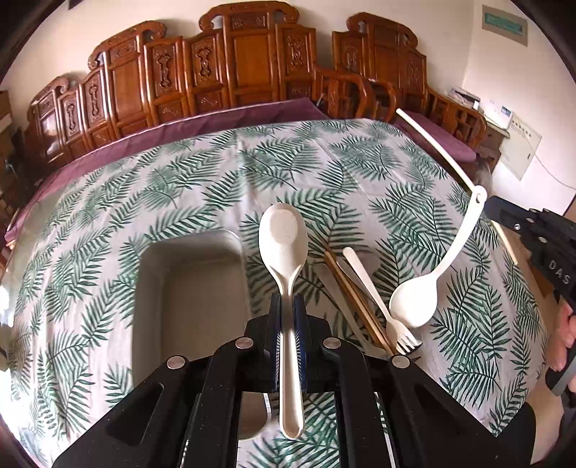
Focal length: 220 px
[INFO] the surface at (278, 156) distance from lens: 0.43 m.
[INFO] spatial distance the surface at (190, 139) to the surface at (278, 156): 0.26 m.
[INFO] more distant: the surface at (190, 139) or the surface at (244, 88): The surface at (244, 88).
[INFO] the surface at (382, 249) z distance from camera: 0.29 m.
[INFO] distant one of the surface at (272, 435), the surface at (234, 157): The surface at (234, 157).
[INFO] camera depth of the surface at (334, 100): 0.81 m.
